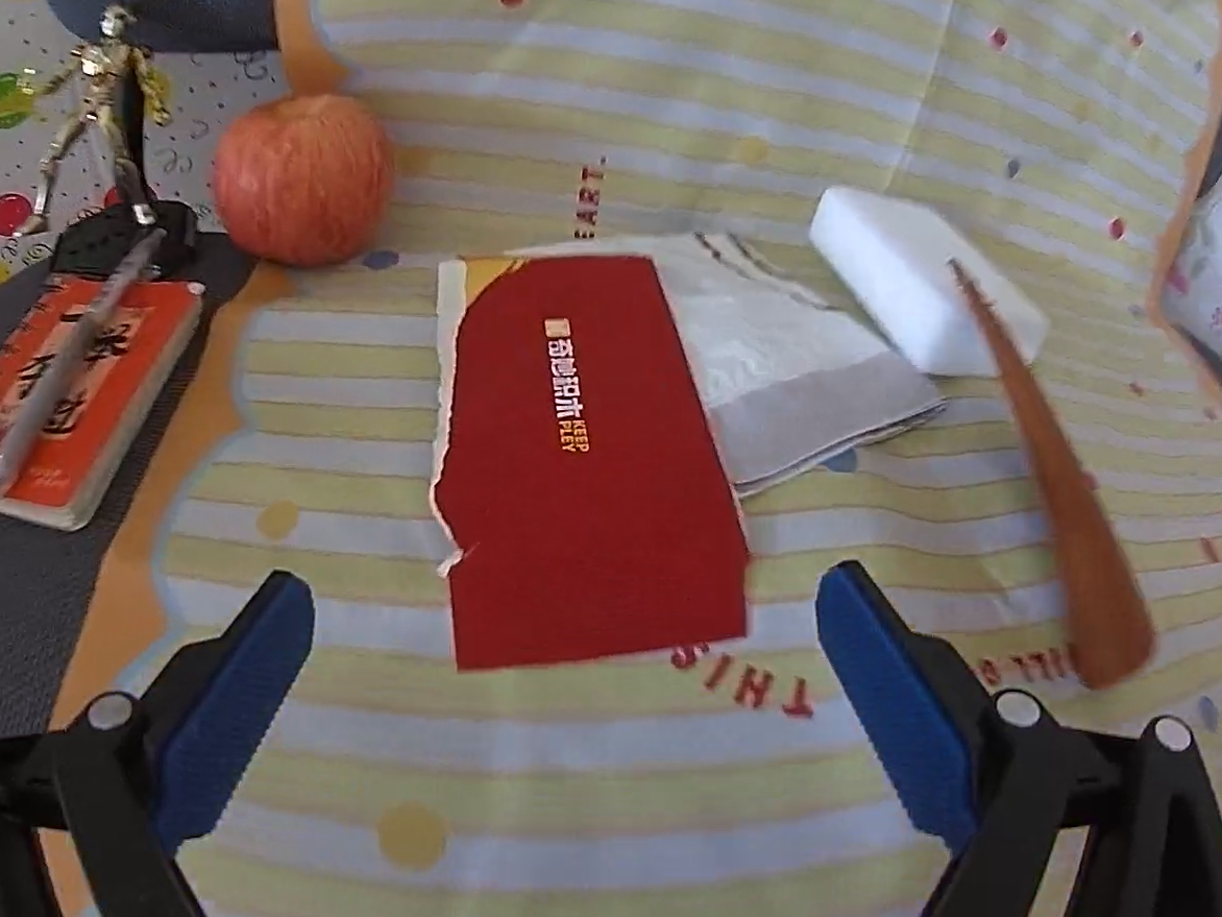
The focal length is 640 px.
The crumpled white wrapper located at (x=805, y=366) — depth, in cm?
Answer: 20.1 centimeters
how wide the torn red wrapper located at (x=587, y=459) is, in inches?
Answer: 3.0 inches
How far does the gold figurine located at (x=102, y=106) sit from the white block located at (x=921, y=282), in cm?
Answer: 33.6 centimeters
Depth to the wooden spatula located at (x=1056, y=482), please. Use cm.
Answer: 14.2 centimeters
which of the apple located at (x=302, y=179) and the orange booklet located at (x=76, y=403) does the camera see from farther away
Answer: the apple
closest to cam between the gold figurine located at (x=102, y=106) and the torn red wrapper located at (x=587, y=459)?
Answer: the torn red wrapper
